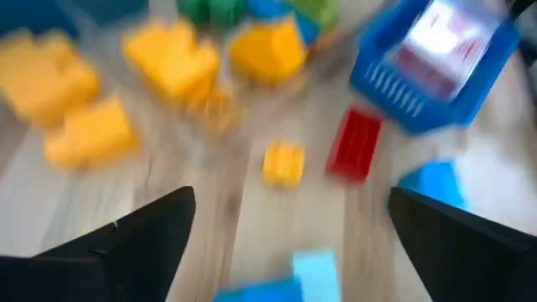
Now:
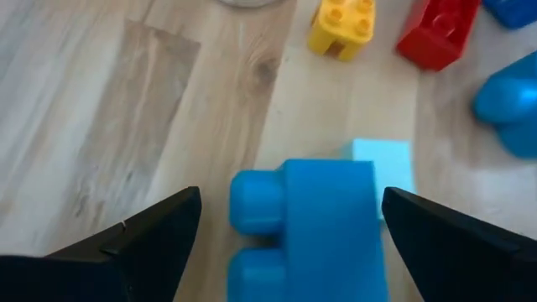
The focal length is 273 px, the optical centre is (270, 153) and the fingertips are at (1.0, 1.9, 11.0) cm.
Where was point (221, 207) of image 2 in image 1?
out of view
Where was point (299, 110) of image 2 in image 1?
[258, 229]
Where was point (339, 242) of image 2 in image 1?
out of view
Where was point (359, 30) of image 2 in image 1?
[292, 172]
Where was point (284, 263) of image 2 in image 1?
out of view
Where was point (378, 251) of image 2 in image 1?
out of view
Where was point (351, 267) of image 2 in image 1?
out of view
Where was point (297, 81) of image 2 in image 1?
[255, 208]
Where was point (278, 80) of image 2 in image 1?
[241, 208]
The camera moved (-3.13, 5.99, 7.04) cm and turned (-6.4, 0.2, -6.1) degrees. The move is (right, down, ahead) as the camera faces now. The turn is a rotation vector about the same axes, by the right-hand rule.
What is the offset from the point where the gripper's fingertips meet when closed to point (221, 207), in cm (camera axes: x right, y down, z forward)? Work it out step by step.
Match in image 1: out of view, so can't triangulate
Depth by eye ≈ 12.8 cm
Right of the camera = (x - centre x) × depth / focal length = (221 - 270) × 12.8 / 273 = -2.3 cm
Down from the camera = (y - centre y) × depth / focal length = (207 - 153) × 12.8 / 273 = 2.5 cm
Offset = (right, down, depth) - fingertips = (-2.3, 2.5, 12.8) - (1.0, 1.9, 11.0) = (-3.3, 0.6, 1.8) cm
Would closing now pinch that exact spot? no
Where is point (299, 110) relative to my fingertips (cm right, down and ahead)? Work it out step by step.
Match in image 1: (258, 229)
Lens distortion: small
Without the rotation = (258, 229) rotated by (6.4, -0.2, 6.1) degrees = (251, 195)
Parallax in y = 195 - 110 = 85 px
Pixels from centre = 195 - 153 = 42 px
Depth = (focal length × move down - pixels from centre × move ahead) / parallax = (273 × 5.99 - 42 × 7.04) / 85 = (1635.27 - 295.68) / 85 = 1339.59 / 85 = 15.8 cm
Right of the camera = (x - centre x) × depth / focal length = (299 - 270) × 15.8 / 273 = 1.7 cm
Down from the camera = (y - centre y) × depth / focal length = (110 - 153) × 15.8 / 273 = -2.5 cm
Offset = (right, down, depth) - fingertips = (1.7, -2.5, 15.8) - (1.0, 1.9, 11.0) = (0.7, -4.4, 4.8) cm
Would closing now pinch that exact spot? no
